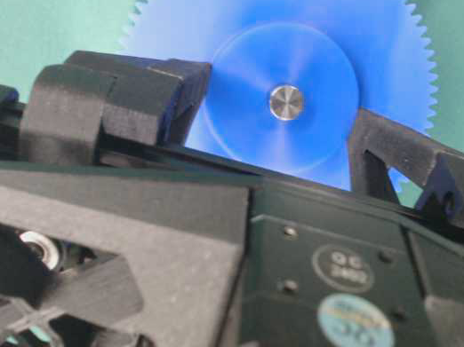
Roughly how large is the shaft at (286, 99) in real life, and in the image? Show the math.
Physical size ≈ 1.1 cm
Opposite edges: (286, 84), (286, 121)
Apparent size = 121 - 84 = 37 px
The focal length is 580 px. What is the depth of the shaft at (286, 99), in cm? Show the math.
Distance from the camera = focal length * physical size / apparent size = 580 * 1.1 / 37 = 17.2 cm
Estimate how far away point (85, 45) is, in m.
0.230
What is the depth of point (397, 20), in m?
0.179
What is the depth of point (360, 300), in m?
0.083
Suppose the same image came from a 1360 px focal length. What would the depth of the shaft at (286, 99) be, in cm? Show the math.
Distance from the camera = focal length * physical size / apparent size = 1360 * 1.1 / 37 = 40.4 cm
